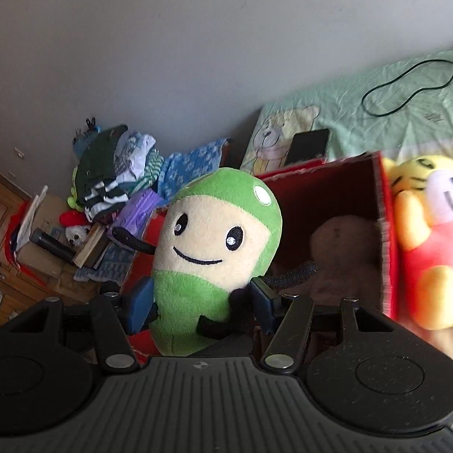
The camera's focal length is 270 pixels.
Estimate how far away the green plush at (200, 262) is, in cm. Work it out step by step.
Physical size ≈ 5.0 cm
Edge pixels: (156, 248), (250, 278)
Apparent size = √((250 − 156)² + (278 − 248)²) = 99 px
Distance from the camera = focal length × physical size ÷ apparent size = 270 × 5.0 ÷ 99 = 13.6 cm
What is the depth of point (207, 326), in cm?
12.0
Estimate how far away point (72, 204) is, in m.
0.960
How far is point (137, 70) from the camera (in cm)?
65.2
